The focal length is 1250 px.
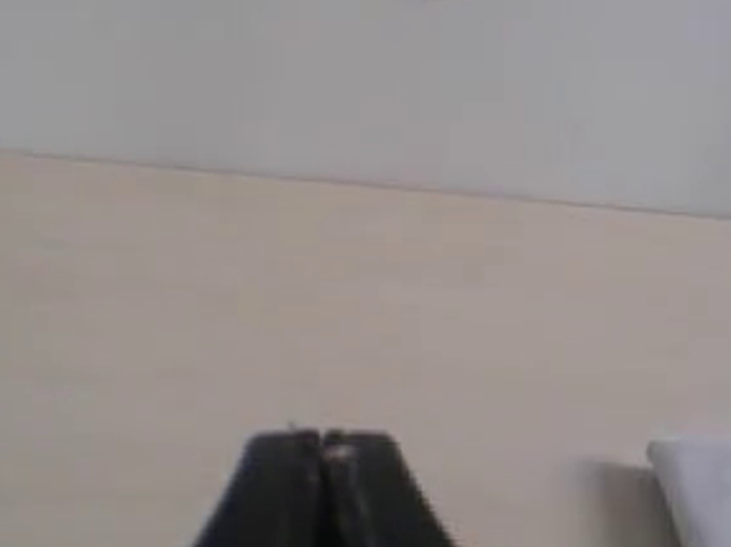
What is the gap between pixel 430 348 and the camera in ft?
1.884

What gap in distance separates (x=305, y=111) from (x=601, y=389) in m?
0.229

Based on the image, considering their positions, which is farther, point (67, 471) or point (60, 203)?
point (60, 203)

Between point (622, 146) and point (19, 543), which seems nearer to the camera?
point (19, 543)

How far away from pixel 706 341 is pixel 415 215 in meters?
0.168

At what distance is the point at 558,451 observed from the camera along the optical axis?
521 millimetres

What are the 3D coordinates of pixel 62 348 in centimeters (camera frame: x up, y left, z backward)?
(-3.2, 12.8, -53.0)

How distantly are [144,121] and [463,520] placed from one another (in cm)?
31.2

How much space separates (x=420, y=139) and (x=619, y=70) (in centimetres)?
11.5

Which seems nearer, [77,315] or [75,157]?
[77,315]

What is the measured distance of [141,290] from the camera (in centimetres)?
58.1

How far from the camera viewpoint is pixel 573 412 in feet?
1.802

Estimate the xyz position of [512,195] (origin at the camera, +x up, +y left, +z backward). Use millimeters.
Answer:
(45, -85, -732)

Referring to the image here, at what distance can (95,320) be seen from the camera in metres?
0.551

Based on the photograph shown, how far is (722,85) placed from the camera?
70.6 centimetres

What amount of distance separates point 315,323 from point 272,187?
142 mm

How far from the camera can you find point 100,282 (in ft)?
1.902

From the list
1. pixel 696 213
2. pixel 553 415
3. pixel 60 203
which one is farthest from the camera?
pixel 696 213

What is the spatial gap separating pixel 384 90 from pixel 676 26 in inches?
6.33

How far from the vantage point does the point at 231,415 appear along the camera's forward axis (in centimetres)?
50.7

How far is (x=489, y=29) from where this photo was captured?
0.671 metres

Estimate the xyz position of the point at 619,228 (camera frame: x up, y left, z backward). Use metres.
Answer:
(0.026, -0.144, -0.722)

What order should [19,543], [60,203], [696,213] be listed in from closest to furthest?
[19,543], [60,203], [696,213]
